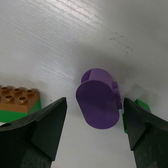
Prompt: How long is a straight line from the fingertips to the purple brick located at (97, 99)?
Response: The gap is 16 mm.

